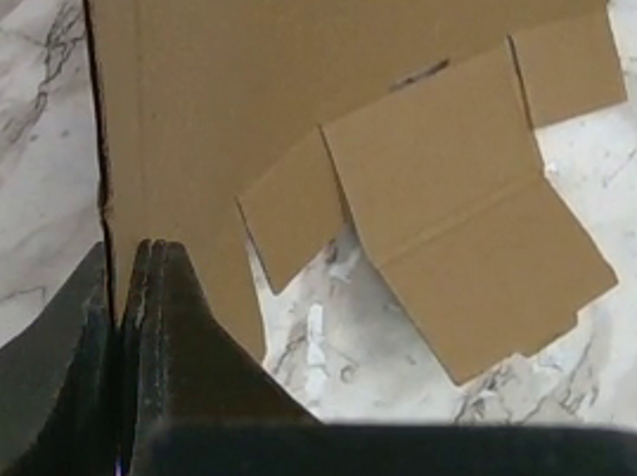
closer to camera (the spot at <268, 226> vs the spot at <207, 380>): the spot at <207, 380>
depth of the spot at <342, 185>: 32.5 cm
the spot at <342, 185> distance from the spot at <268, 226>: 3.4 cm
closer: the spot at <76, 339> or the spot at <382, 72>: the spot at <76, 339>
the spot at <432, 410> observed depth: 36.6 cm
